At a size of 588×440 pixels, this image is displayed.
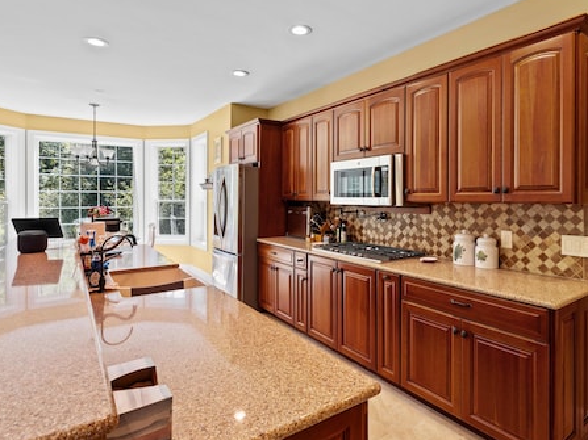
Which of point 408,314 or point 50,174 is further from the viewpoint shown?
point 50,174

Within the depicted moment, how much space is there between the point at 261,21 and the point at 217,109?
2996mm

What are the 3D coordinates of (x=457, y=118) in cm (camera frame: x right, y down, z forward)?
(112, -70, 239)

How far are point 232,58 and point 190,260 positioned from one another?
416 cm

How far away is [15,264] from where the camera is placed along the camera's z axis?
2.28 metres

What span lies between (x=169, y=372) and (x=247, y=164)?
373cm

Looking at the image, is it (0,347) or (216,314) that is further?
(216,314)

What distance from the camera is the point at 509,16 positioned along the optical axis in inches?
90.2

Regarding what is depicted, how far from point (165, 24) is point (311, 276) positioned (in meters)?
2.40

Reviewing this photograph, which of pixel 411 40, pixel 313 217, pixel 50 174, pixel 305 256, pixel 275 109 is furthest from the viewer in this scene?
pixel 50 174

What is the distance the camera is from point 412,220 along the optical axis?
3147 millimetres

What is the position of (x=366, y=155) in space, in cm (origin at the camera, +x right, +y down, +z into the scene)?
(65, -58, 321)

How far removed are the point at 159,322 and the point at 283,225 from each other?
3189 mm

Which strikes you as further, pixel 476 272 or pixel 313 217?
pixel 313 217

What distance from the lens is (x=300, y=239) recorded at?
441 centimetres

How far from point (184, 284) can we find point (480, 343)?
176 centimetres

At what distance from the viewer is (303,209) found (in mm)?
4564

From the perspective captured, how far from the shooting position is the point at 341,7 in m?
2.46

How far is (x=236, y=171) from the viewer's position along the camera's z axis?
4385 mm

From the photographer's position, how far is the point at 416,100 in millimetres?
2693

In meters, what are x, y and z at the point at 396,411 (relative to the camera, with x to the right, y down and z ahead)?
(0.68, 1.25, 2.42)

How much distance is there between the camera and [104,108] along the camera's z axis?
220 inches

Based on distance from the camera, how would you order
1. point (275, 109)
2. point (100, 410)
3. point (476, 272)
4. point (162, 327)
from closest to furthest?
point (100, 410) < point (162, 327) < point (476, 272) < point (275, 109)
